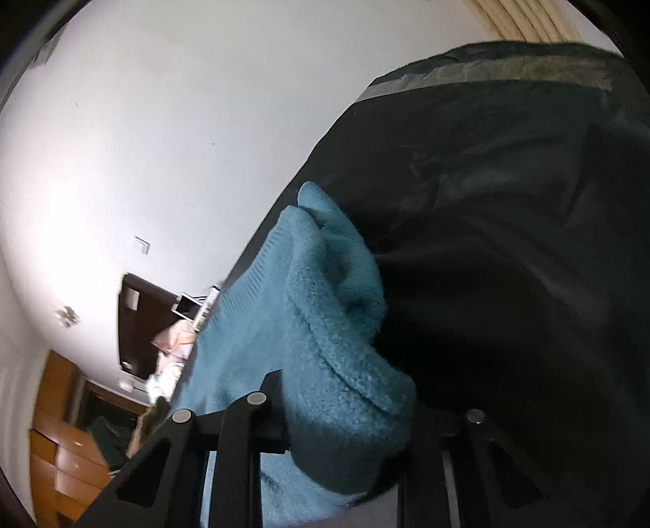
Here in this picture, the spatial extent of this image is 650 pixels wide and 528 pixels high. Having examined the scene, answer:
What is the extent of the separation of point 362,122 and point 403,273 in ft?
0.898

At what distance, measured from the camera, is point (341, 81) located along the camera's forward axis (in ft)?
2.030

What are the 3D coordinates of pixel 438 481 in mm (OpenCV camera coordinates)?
(27, 49, 43)

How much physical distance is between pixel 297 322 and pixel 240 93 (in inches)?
34.12

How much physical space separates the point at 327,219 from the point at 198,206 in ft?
3.037

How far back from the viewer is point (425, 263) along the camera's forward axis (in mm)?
125

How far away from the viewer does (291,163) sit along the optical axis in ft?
2.657

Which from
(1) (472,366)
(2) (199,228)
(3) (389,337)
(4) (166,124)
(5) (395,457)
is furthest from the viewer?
(2) (199,228)

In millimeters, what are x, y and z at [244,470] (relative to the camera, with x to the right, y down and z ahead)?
(-22, 48, 49)

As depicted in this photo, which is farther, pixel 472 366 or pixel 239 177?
pixel 239 177

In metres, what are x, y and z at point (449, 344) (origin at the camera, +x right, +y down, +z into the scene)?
(0.051, 0.026, 0.096)

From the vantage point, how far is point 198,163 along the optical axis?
74.9 centimetres

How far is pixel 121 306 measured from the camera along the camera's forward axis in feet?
3.863

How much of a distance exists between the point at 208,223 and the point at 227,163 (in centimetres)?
27.6

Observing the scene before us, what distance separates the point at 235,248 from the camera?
1.025 metres

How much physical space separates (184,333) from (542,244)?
135.1 cm

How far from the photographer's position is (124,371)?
6.015 ft

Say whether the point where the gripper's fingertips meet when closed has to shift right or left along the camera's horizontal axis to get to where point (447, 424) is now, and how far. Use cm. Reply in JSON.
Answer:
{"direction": "right", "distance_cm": 3.8}

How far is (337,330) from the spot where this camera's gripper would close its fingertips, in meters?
0.055

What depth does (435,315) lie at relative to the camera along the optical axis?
0.354 ft

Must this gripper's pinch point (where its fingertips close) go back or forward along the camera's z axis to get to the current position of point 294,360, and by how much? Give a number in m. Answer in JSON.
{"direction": "back", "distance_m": 0.048}

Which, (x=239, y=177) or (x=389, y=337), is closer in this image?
(x=389, y=337)

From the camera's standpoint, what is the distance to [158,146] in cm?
66.2

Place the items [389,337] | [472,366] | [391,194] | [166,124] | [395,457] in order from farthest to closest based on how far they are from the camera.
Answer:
1. [166,124]
2. [391,194]
3. [389,337]
4. [472,366]
5. [395,457]

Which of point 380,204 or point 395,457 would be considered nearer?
point 395,457

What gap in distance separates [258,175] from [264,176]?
20 millimetres

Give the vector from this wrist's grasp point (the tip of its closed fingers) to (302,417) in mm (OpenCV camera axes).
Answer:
(-10, 7, -56)
